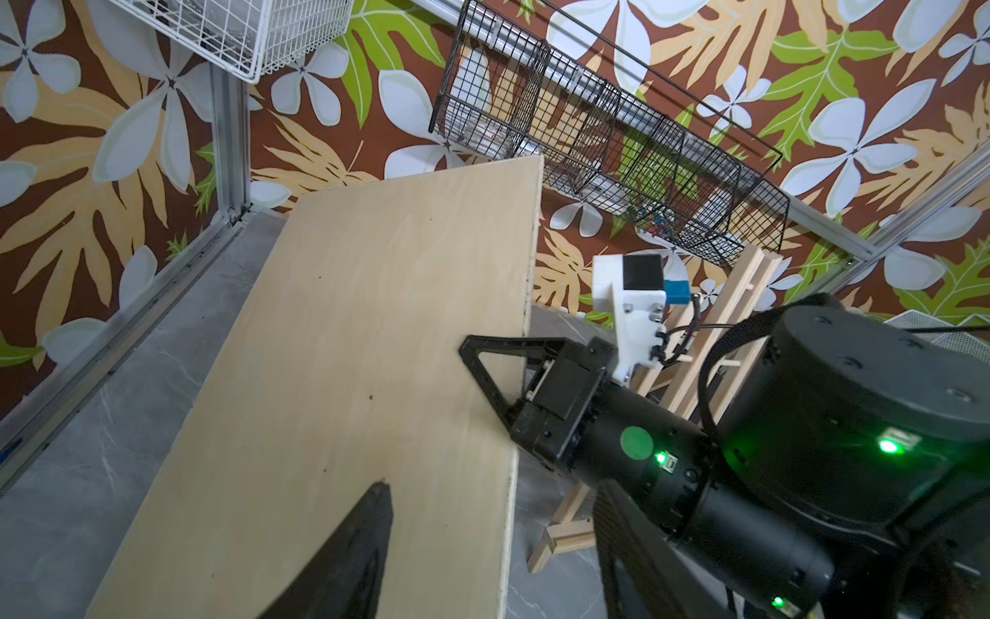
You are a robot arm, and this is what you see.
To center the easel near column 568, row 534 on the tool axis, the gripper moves 0.081 meters to the right and 0.279 meters down.
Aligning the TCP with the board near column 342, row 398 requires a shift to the left.
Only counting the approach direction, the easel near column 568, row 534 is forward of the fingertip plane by 0.163 meters.
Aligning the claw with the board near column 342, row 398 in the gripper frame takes 0.115 meters to the left and 0.090 meters down.
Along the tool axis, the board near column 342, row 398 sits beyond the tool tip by 0.143 meters.
